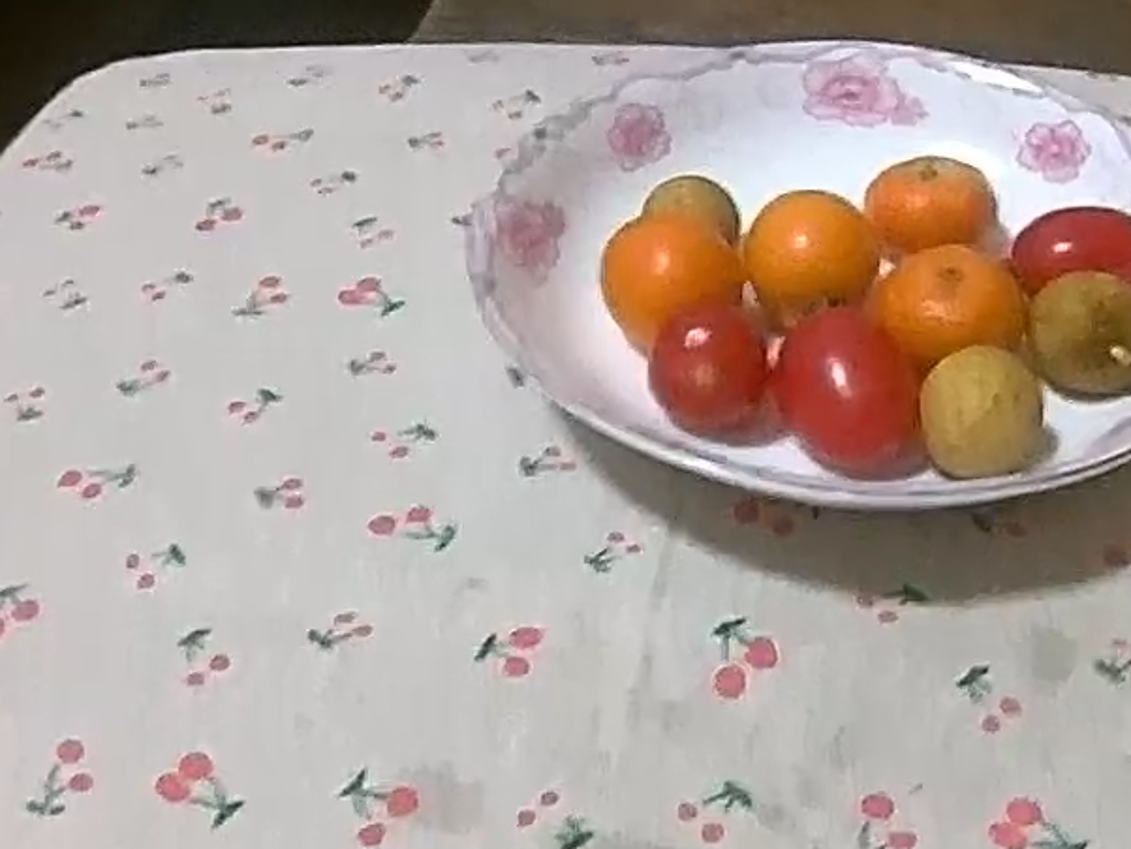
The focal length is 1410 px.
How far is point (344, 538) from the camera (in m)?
0.308
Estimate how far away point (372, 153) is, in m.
0.415
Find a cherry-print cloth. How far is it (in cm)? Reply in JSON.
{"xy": [170, 555], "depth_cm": 30.3}
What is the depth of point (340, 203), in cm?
39.8
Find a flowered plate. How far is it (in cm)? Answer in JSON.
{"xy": [765, 123], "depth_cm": 38.9}
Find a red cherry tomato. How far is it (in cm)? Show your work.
Location: (712, 359)
Opposite edges: (648, 378), (767, 359)
Span in the image = √((767 - 648)² + (378 - 359)²) = 121 px
True span ≈ 2.6 cm
Depth = focal length · true span / span in the image = 1410 · 2.6 / 121 = 30.3 cm
